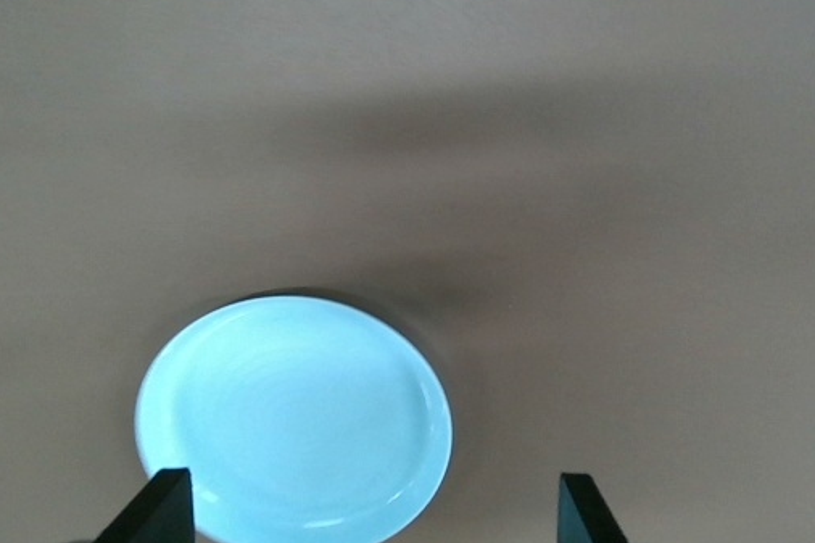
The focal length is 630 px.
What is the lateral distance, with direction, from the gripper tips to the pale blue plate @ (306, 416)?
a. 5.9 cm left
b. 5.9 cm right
a
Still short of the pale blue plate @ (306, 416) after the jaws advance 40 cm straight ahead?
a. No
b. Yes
a
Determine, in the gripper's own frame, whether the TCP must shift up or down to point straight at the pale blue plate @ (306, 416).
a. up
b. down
b
